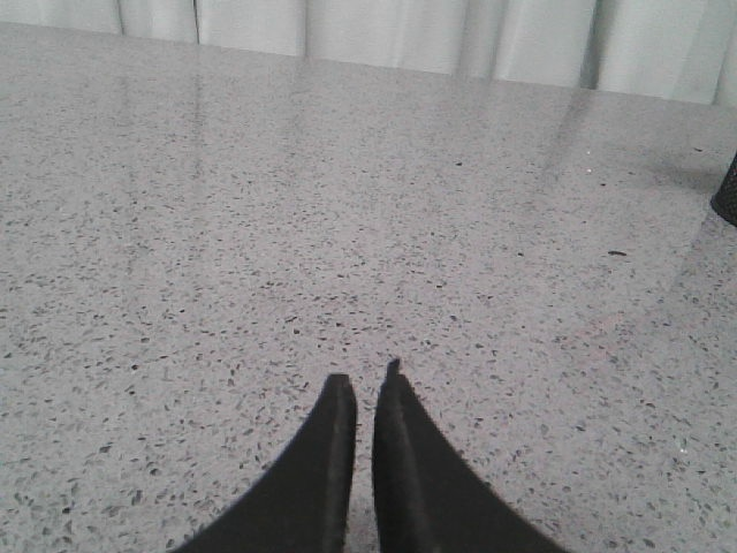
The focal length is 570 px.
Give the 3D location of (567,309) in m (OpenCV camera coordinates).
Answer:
(0.088, 0.025, 0.254)

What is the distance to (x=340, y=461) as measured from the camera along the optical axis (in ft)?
0.264

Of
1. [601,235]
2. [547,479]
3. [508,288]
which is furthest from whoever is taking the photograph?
[601,235]

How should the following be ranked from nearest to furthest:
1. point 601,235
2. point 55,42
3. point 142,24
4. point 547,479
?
point 547,479 → point 601,235 → point 55,42 → point 142,24

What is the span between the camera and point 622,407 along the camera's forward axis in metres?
0.206

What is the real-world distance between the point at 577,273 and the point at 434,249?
7.1 cm

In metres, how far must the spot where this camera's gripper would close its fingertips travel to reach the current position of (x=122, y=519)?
0.080

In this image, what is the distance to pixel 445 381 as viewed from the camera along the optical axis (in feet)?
0.675

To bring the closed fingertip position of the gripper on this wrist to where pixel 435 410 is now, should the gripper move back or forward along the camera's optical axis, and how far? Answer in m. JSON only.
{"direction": "forward", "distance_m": 0.077}

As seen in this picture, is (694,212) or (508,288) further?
(694,212)

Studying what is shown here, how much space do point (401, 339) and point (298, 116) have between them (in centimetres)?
25.5

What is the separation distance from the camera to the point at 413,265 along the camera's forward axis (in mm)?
269

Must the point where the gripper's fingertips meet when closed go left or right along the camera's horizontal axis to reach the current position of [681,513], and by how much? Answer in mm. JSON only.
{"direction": "right", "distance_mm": 93}

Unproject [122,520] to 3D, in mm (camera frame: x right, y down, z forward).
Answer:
(-64, 69, 149)

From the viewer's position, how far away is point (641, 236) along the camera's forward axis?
0.324m

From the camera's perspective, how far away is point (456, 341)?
226 mm

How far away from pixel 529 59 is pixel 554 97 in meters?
0.058

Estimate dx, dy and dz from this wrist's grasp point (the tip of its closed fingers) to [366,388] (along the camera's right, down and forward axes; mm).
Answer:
(0, 14, 82)

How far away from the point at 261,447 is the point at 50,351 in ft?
0.275

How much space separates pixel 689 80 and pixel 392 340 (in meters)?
0.549

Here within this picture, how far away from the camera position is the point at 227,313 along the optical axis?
223 millimetres

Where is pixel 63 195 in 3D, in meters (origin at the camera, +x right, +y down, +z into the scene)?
(-0.153, -0.029, 0.287)

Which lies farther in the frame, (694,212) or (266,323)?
(694,212)

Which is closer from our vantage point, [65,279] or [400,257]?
[65,279]

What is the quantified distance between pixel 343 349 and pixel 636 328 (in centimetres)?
13.0

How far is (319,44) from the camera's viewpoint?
1.972ft

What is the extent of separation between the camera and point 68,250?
0.247 metres
